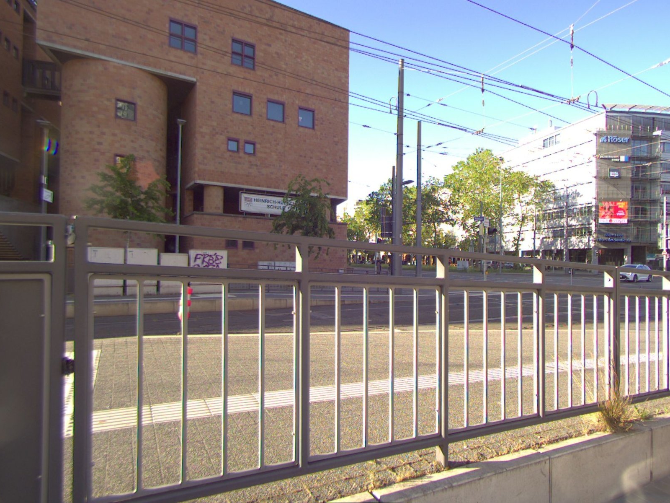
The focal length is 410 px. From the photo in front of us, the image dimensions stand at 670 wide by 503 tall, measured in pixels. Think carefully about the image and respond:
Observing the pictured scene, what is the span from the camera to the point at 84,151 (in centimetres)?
2595

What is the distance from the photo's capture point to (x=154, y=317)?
9.59 meters

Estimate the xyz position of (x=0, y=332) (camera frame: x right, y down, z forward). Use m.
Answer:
(-5.82, 1.35, 7.61)

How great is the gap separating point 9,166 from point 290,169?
22645mm

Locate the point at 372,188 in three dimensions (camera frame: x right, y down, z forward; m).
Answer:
(6.58, -10.63, 71.96)

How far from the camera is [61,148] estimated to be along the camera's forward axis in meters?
26.6

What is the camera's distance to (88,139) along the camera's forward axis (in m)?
26.0

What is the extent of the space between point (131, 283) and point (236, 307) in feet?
12.3

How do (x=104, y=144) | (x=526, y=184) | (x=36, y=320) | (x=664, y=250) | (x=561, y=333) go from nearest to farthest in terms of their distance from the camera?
(x=561, y=333) → (x=36, y=320) → (x=104, y=144) → (x=526, y=184) → (x=664, y=250)

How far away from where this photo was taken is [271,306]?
11675 millimetres

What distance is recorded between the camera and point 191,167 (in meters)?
29.0

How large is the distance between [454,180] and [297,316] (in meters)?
63.4

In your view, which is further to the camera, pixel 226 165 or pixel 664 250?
pixel 664 250

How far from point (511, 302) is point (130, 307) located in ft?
35.9

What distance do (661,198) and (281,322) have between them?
73145mm

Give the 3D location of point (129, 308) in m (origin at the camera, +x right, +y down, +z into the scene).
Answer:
(-4.89, 1.32, 10.21)

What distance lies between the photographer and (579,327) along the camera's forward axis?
722 centimetres

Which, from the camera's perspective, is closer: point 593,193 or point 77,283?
point 77,283

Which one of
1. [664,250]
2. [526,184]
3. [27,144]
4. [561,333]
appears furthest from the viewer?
[664,250]

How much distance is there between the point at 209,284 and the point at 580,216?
69.3 metres

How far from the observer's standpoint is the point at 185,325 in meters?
8.31

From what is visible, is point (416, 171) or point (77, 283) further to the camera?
point (416, 171)

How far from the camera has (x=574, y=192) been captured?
222 feet
